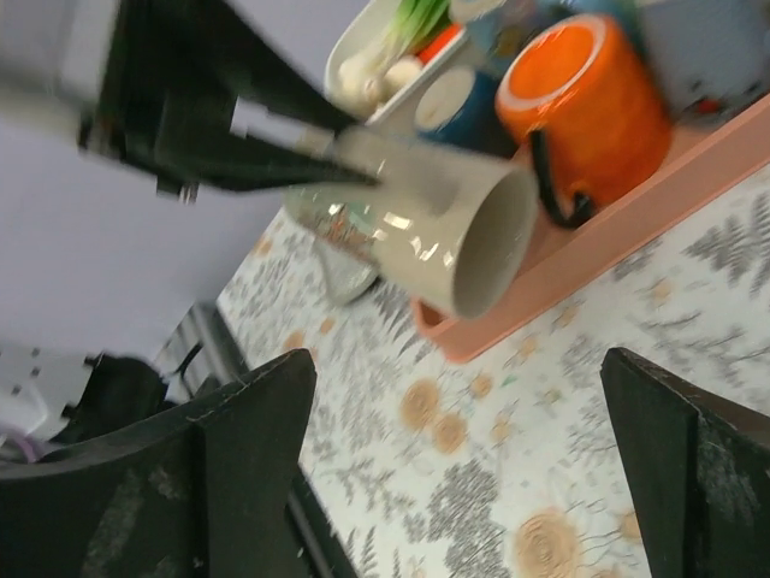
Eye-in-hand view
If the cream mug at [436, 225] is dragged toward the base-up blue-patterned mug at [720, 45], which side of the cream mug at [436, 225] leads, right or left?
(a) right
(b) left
(a)
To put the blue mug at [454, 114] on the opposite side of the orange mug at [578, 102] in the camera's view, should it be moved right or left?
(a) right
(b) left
(a)
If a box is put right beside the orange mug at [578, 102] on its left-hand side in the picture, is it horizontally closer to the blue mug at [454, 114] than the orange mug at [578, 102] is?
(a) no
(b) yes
(b)
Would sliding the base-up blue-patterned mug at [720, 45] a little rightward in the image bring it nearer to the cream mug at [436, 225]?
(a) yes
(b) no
(b)
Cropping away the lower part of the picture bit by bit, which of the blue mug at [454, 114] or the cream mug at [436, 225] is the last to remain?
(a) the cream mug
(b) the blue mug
(b)
